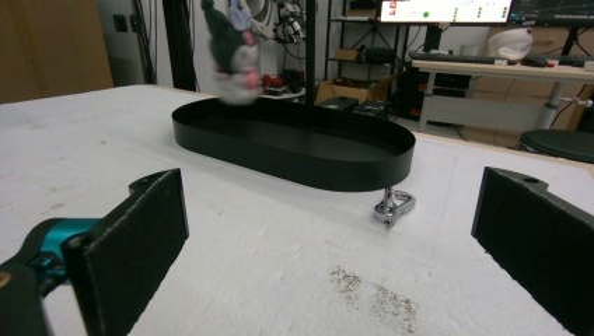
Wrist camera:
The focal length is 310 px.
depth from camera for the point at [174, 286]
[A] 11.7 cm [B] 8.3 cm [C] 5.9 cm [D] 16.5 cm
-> D
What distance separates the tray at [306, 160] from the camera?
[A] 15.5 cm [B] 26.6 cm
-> B
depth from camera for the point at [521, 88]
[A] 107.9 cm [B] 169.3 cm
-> B
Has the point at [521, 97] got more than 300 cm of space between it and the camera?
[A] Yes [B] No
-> B
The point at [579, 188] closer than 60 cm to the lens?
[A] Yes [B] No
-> A
